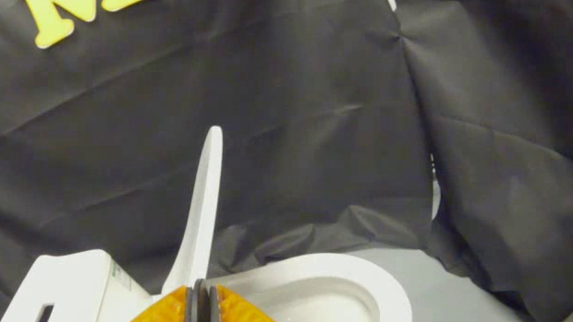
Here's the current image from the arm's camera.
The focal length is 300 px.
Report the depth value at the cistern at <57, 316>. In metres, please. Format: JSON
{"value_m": 0.304}
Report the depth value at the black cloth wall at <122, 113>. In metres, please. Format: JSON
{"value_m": 0.789}
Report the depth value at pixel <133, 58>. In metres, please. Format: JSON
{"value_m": 0.725}
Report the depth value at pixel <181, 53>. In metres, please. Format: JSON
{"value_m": 0.778}
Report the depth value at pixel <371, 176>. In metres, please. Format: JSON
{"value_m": 1.127}
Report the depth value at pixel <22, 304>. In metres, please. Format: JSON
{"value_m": 0.311}
